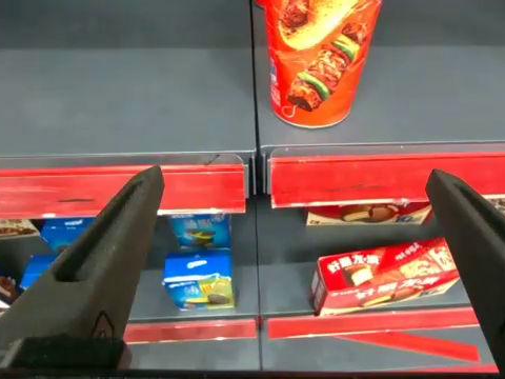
> Can I get the width of the dark blue cracker box @ x=198, y=273? No need to be exact.
around 95 mm
> Given the dark blue cracker box @ x=198, y=273 and the can @ x=320, y=30, return the one farther from the camera.
the dark blue cracker box
